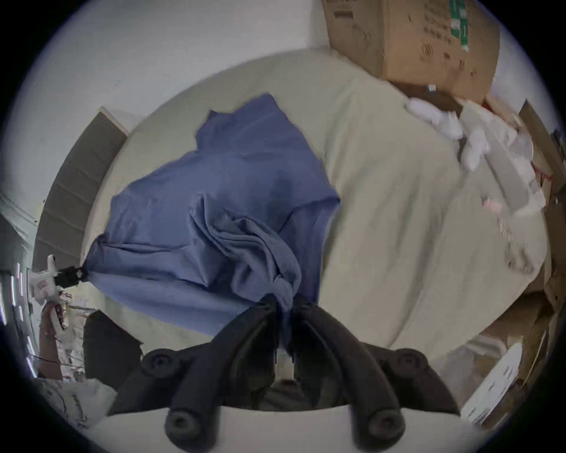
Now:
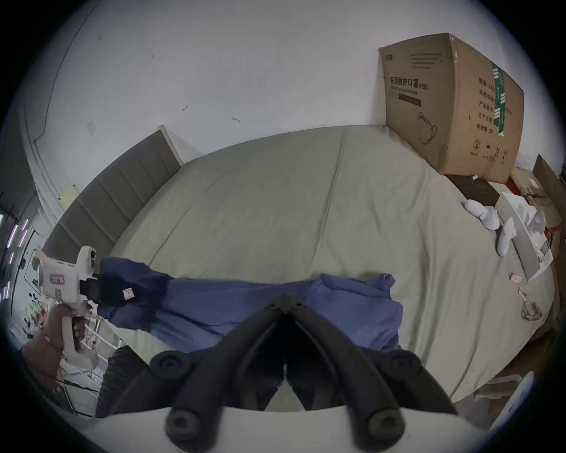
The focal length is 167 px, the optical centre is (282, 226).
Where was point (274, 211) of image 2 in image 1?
[181, 149]
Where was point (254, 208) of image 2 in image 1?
[168, 152]
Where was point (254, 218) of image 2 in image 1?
[166, 160]
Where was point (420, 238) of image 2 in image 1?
[327, 139]
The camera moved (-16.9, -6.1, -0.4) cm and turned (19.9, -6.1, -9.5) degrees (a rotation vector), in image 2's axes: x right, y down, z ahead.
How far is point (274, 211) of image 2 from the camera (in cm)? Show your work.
Match in image 1: (181, 149)
Lens distortion: too large to triangulate
Estimated depth ≈ 42.8 cm
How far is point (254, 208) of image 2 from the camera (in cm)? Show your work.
Match in image 1: (168, 152)
Lens distortion: too large to triangulate
Estimated depth ≈ 45.6 cm
